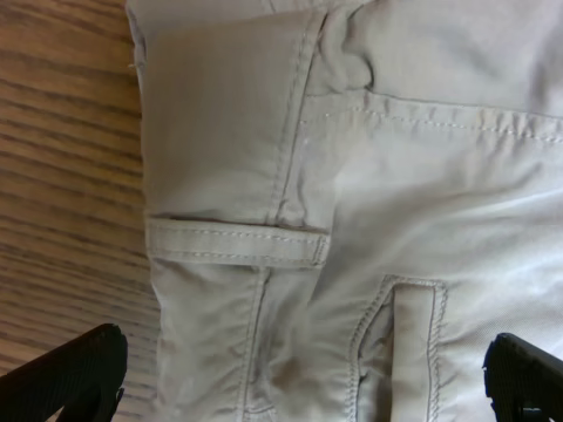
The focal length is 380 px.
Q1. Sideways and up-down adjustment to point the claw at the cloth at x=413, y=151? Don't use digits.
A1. Four centimetres to the right, three centimetres up.

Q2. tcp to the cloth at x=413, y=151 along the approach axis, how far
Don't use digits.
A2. Six centimetres.

